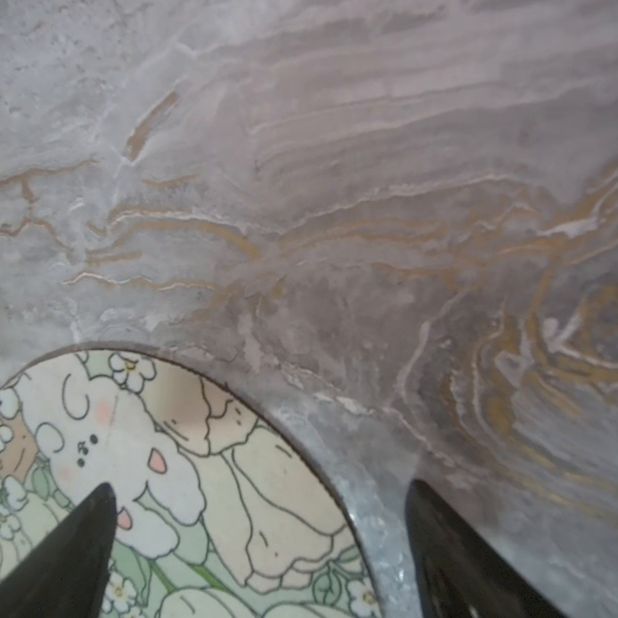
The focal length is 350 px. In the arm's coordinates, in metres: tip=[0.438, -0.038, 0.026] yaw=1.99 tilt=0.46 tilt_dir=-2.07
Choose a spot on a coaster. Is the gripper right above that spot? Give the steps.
Coaster: at (237, 540)
Where the gripper would land: (281, 474)
Gap right in the picture: about -0.015 m
Gap up in the picture: about -0.025 m
Picture right, in the arm's axes = (cos(yaw), sin(yaw)) = (cos(1.99), sin(1.99)) = (-0.407, 0.913)
Picture up, in the arm's axes = (-sin(yaw), cos(yaw)) = (-0.913, -0.407)
Move = gap right * picture right + gap up * picture up = -0.015 * (-0.407, 0.913) + (-0.025) * (-0.913, -0.407) = (0.029, -0.004) m
Target = tip + move = (0.438, -0.038) + (0.029, -0.004) = (0.467, -0.042) m
Distance to move = sqrt(0.029^2 + (-0.004)^2) = 0.029 m
Lined up (within 0.02 m)? 0.029 >= 0.02, so no
